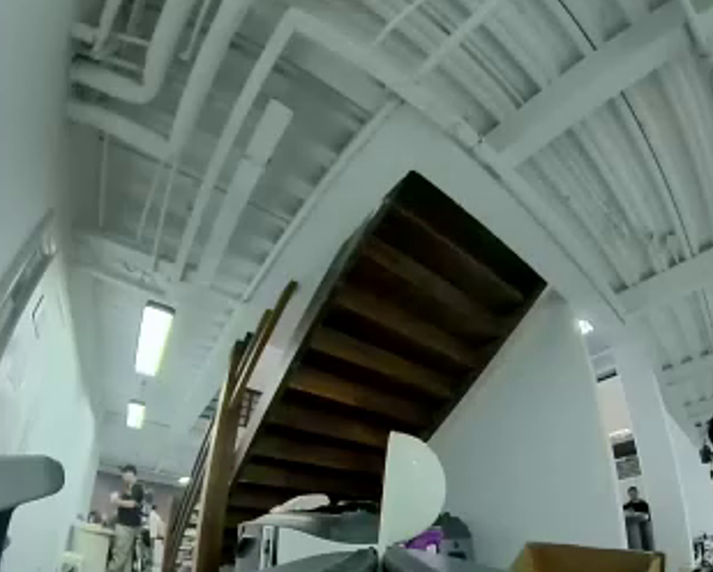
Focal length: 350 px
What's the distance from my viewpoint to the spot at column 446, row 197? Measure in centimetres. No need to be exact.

181 centimetres

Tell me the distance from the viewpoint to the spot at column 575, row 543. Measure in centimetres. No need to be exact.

127 centimetres

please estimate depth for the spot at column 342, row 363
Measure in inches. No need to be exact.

79 inches

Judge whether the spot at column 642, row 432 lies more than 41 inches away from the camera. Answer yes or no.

Yes

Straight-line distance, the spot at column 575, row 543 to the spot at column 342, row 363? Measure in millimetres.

1662 millimetres

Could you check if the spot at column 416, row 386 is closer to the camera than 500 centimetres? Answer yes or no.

Yes

